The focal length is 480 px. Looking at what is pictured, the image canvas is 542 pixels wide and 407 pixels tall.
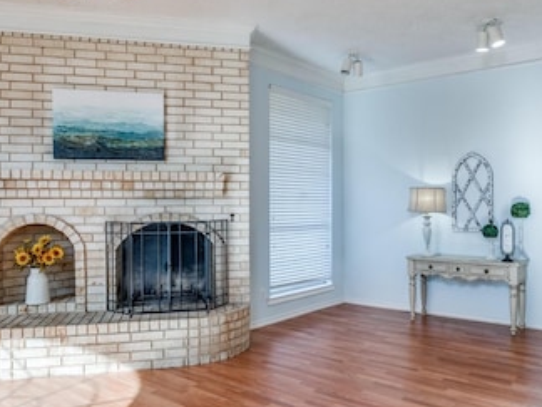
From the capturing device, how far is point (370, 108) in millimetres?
6123

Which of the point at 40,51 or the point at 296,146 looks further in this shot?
the point at 296,146

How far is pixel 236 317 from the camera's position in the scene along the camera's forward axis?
166 inches

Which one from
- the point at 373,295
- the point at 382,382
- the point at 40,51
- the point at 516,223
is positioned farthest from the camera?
the point at 373,295

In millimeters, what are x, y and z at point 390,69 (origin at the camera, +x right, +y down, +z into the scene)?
(1470, -1636, 5801)

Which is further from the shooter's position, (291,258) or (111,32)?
(291,258)

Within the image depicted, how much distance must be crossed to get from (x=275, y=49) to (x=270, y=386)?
11.2 ft

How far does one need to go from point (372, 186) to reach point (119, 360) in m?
3.64

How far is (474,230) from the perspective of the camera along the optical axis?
5.28 metres

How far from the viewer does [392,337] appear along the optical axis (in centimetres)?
467

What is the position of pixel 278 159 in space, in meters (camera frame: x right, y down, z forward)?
(0.10, -0.50, 5.48)

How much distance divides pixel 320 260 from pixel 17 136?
3558mm

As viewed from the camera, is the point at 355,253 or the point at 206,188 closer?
the point at 206,188

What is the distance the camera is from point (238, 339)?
4249 millimetres

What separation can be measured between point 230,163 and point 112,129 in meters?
1.09

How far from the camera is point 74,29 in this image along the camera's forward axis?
428cm

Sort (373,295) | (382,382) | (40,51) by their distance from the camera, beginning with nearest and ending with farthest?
(382,382) → (40,51) → (373,295)

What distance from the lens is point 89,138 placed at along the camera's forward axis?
4.27 m

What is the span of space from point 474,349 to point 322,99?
3.37 meters

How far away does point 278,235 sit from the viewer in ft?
17.8

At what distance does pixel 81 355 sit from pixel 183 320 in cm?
81

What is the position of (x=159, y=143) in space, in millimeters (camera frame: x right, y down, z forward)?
(-1001, -550, 4430)

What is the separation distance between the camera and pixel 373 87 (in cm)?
606
